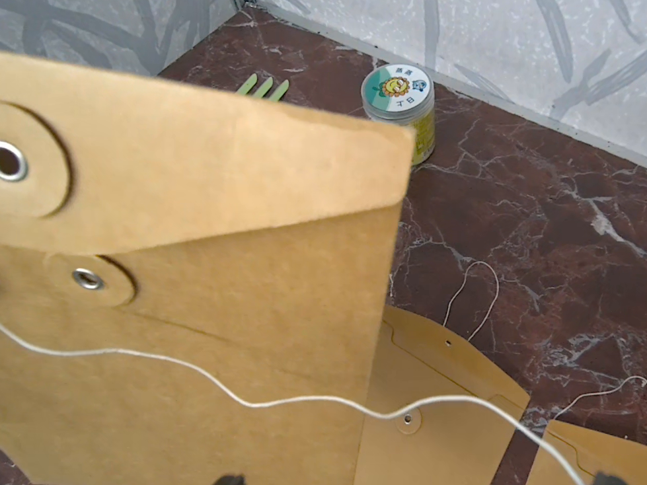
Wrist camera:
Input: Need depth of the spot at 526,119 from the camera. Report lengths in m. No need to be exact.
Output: 0.55 m
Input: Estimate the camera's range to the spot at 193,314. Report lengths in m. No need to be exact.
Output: 0.15 m
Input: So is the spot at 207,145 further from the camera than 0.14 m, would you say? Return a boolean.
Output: false
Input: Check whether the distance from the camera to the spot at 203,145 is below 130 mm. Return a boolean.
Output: true
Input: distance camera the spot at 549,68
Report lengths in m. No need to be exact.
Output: 0.52 m
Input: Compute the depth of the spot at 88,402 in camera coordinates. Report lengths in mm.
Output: 206 mm
